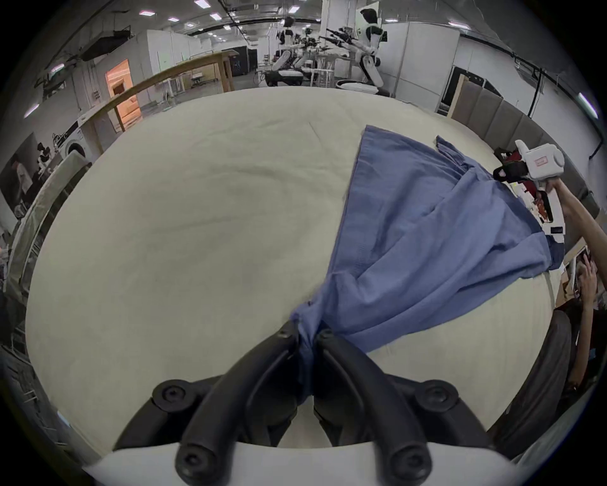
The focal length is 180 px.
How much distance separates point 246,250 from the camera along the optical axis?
0.144m

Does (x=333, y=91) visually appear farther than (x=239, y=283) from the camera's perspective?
Yes

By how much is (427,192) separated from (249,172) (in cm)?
25.3

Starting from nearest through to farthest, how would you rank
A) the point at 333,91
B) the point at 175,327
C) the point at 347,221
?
the point at 175,327, the point at 347,221, the point at 333,91

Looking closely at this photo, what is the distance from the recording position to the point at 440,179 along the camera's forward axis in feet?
0.807

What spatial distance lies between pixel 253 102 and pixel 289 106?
0.465ft

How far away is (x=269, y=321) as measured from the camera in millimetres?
114

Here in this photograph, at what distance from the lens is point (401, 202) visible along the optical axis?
0.208 meters

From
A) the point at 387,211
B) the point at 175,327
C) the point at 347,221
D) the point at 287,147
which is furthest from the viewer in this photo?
the point at 287,147

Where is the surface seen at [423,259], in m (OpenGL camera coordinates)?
(0.126, -0.017, -0.163)

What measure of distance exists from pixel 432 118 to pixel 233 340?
99.6 cm

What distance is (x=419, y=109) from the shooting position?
63.1 cm

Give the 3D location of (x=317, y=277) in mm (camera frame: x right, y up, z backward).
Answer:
(11, -26, -133)

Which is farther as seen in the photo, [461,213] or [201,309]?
[461,213]

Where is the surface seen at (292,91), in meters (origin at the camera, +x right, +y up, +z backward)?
(-0.043, 0.591, -0.534)

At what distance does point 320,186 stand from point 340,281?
0.105 meters

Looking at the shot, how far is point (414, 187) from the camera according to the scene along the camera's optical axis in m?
0.228

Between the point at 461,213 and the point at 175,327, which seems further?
the point at 461,213

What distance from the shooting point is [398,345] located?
5.12 inches

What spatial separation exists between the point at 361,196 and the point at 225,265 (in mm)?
154

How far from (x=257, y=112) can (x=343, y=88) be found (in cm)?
217.6

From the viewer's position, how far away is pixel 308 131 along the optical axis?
278mm

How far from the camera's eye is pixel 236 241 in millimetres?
148
